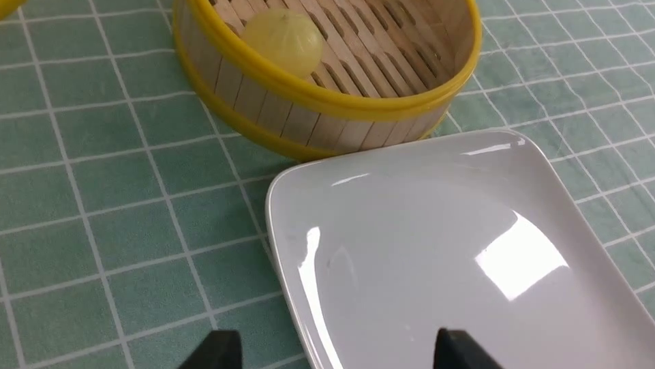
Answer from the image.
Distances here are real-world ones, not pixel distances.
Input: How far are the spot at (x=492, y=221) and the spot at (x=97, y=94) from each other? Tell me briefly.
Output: About 287 mm.
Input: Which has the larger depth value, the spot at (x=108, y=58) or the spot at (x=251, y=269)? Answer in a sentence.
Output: The spot at (x=108, y=58) is the more distant one.
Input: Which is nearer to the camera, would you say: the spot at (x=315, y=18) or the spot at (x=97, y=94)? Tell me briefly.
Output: Closer: the spot at (x=97, y=94)
